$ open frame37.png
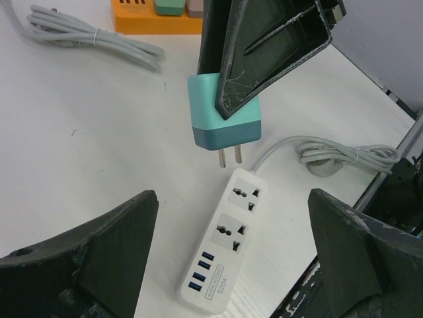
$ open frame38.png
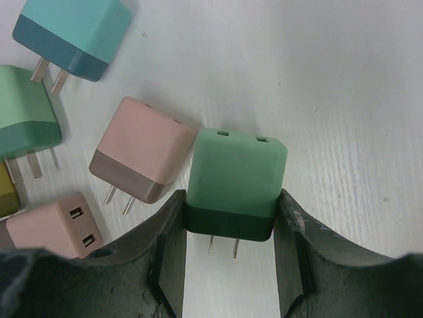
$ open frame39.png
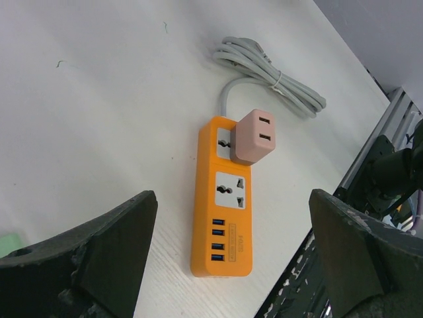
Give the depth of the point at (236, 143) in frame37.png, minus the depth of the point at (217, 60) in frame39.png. -0.184 meters
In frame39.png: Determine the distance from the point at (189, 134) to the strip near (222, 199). 0.087 meters
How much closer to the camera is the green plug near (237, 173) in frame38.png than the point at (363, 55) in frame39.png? 0.509 meters
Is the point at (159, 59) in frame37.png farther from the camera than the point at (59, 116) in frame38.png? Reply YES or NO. YES
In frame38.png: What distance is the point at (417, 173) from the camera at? 0.154 meters
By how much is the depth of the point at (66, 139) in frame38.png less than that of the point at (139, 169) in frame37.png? 0.166 meters
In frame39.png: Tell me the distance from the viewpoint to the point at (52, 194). 0.240 meters
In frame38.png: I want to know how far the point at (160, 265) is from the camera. 0.083 meters
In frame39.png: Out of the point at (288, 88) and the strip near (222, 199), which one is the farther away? The point at (288, 88)
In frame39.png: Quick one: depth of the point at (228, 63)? 0.373 meters
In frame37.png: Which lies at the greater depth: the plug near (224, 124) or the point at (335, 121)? The point at (335, 121)
